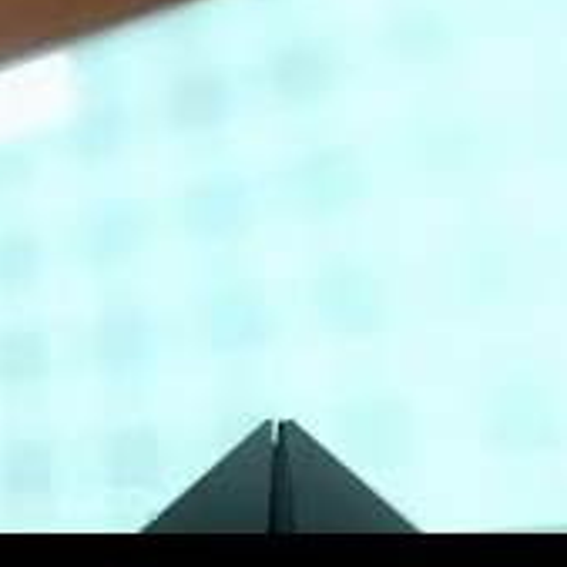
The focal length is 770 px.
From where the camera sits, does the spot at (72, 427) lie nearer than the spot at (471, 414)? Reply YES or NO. NO
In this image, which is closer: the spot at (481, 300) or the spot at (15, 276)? The spot at (481, 300)
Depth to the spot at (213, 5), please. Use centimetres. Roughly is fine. Around 56 cm
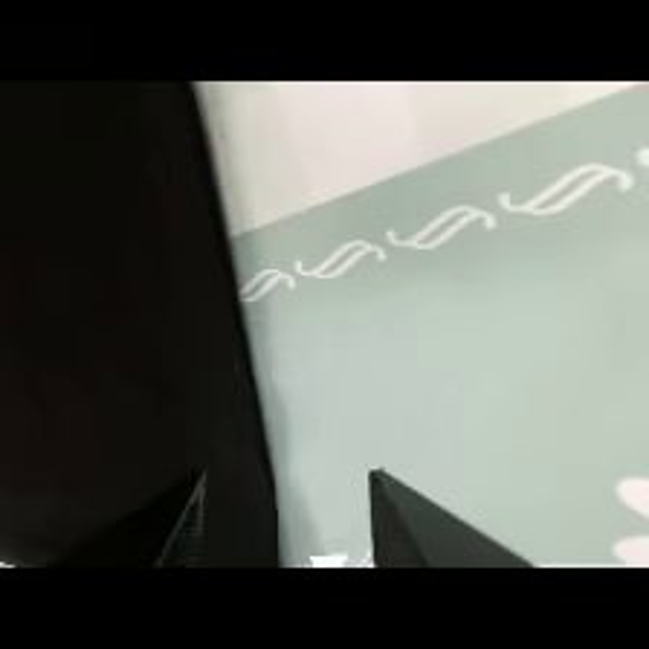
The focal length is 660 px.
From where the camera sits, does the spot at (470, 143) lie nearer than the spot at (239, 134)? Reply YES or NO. YES
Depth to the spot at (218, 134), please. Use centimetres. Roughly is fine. Around 24 cm
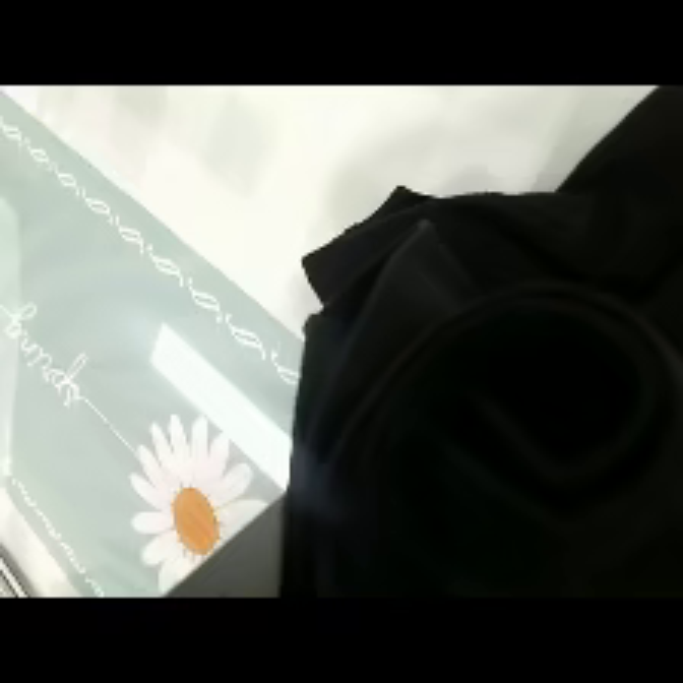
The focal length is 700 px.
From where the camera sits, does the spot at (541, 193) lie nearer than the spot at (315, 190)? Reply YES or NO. YES
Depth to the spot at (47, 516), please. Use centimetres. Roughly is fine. Around 56 cm
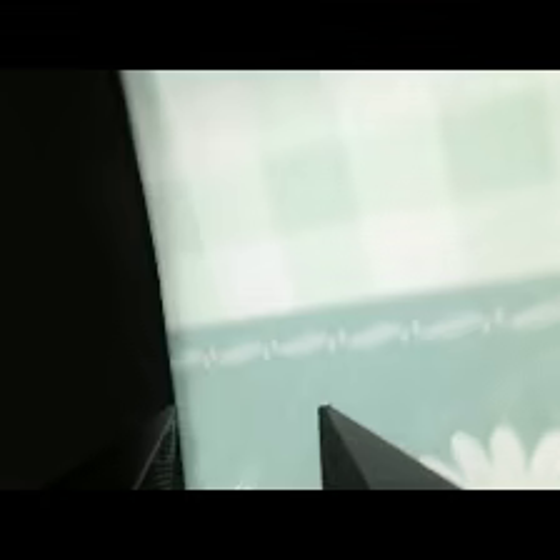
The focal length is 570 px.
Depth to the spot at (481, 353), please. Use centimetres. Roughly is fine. Around 29 cm
